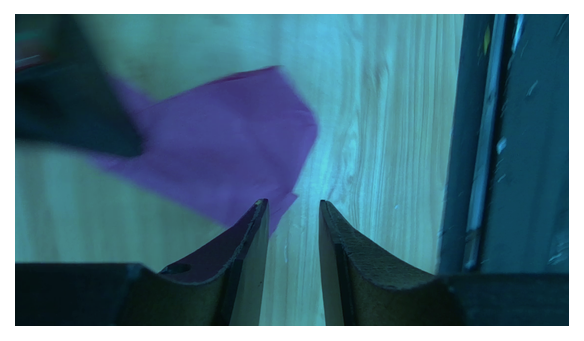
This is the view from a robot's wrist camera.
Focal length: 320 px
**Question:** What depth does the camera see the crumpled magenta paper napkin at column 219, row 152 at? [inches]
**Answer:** 7.8 inches.

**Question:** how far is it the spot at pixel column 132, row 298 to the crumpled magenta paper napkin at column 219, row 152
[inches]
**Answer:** 6.7 inches.

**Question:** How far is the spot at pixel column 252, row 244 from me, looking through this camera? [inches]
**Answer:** 3.7 inches.

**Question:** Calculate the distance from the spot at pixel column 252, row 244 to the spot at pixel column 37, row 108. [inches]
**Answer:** 4.2 inches.

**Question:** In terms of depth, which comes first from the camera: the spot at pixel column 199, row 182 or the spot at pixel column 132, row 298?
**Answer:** The spot at pixel column 132, row 298.

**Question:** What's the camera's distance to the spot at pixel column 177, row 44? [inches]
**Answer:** 7.2 inches.

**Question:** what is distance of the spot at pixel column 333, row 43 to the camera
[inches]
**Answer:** 7.7 inches.

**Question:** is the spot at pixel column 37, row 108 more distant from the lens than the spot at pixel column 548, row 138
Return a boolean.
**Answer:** False

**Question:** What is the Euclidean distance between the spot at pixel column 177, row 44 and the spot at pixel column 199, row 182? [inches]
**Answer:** 3.2 inches.

